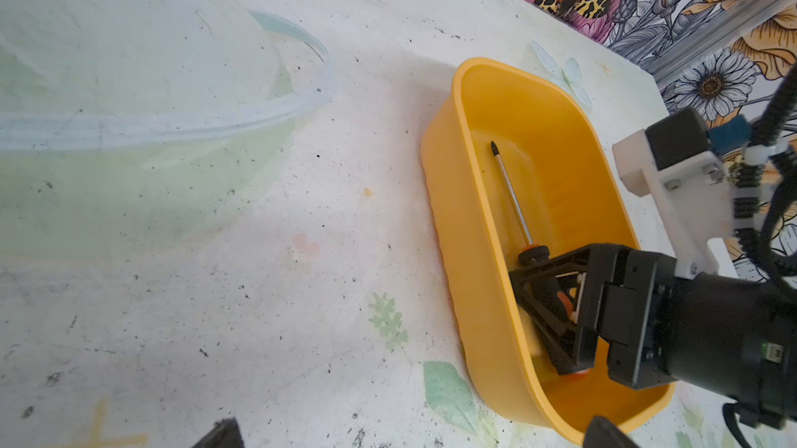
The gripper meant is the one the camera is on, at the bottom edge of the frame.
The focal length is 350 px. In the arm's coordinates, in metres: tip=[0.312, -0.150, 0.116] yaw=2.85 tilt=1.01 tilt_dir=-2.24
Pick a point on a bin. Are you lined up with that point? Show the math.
Bin: at (473, 276)
Going straight down, the gripper lands at: (309, 433)
Gap right in the image ≈ 0.085 m
Gap up in the image ≈ 0.083 m
Image right, in the arm's axes = (cos(yaw), sin(yaw)) = (cos(2.85), sin(2.85)) = (-0.958, 0.287)
Image up, in the arm's axes = (-sin(yaw), cos(yaw)) = (-0.287, -0.958)
Move = gap right · image right + gap up · image up = 0.085 · (-0.958, 0.287) + 0.083 · (-0.287, -0.958) = (-0.105, -0.055) m
Target = tip + move = (0.312, -0.150) + (-0.105, -0.055) = (0.207, -0.205) m
Distance to move = √((-0.105)² + (-0.055)²) = 0.119 m
Lined up (within 0.02 m)? 0.119 ≥ 0.02, so no
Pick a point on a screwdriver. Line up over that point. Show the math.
Screwdriver: at (511, 191)
Going straight down, the gripper lands at: (309, 433)
Gap right in the image ≈ 0.163 m
Gap up in the image ≈ 0.185 m
Image right, in the arm's axes = (cos(yaw), sin(yaw)) = (cos(2.85), sin(2.85)) = (-0.958, 0.287)
Image up, in the arm's axes = (-sin(yaw), cos(yaw)) = (-0.287, -0.958)
Move = gap right · image right + gap up · image up = 0.163 · (-0.958, 0.287) + 0.185 · (-0.287, -0.958) = (-0.209, -0.130) m
Target = tip + move = (0.312, -0.150) + (-0.209, -0.130) = (0.103, -0.280) m
Distance to move = √((-0.209)² + (-0.130)²) = 0.246 m
Lined up already (within 0.02 m)? 0.246 ≥ 0.02, so no
